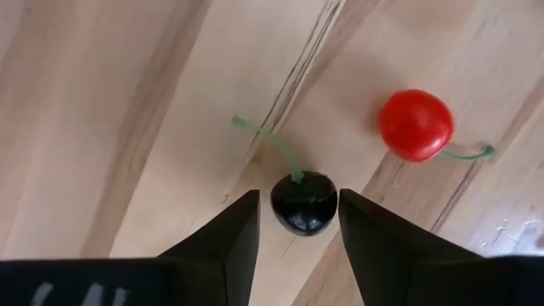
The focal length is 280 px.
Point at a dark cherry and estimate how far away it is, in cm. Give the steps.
Position in the image: (304, 201)
Edges: (273, 212), (337, 195)
Size in pixels = √((337 - 273)² + (212 - 195)²) = 66 px
Actual size ≈ 2.5 cm
Depth = focal length · actual size / size in pixels = 280 · 2.5 / 66 = 10.6 cm
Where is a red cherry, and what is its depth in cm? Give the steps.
Position in the image: (416, 118)
Edges: (389, 99), (440, 150)
Size in pixels = √((440 - 389)² + (150 - 99)²) = 72 px
Actual size ≈ 2.5 cm
Depth = focal length · actual size / size in pixels = 280 · 2.5 / 72 = 9.7 cm
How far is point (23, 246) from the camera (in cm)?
12.6
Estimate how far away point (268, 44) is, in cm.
10.2
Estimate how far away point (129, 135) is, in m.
0.11
